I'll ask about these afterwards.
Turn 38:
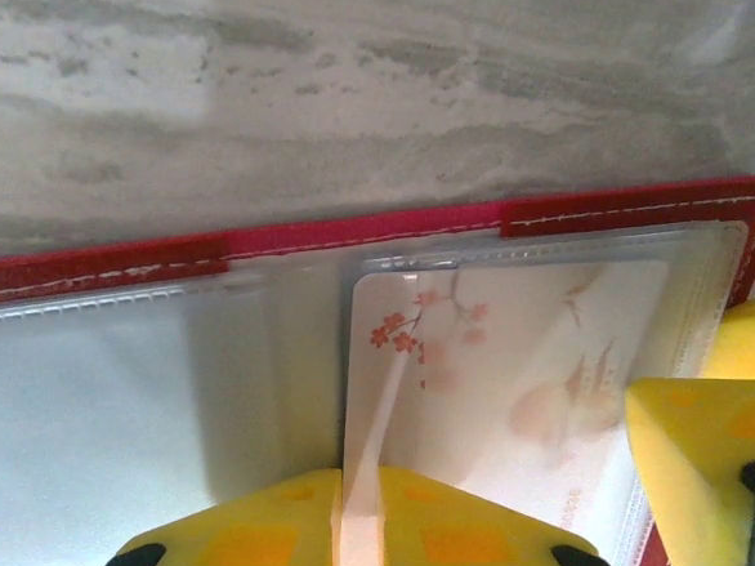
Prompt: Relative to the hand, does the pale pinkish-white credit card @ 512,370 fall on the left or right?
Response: right

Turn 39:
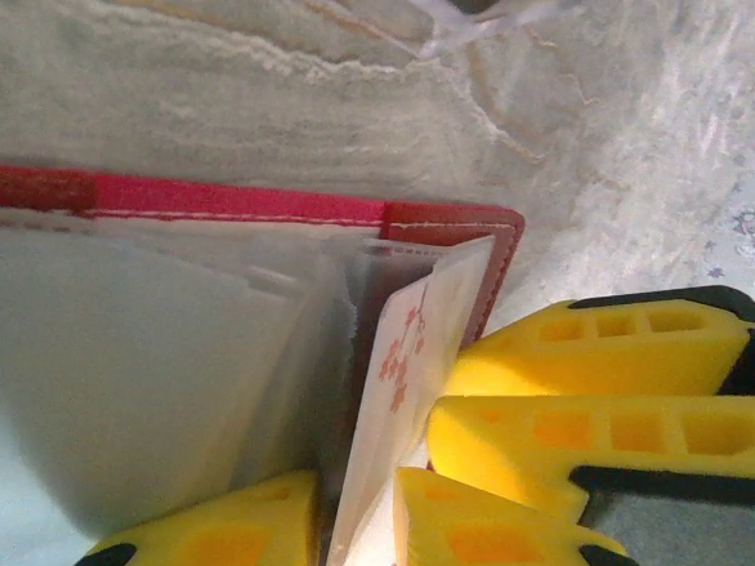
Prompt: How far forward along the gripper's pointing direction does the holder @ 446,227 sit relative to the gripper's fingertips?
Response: 2.8 cm

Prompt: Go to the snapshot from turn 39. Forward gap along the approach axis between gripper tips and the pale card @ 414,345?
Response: 1.4 cm

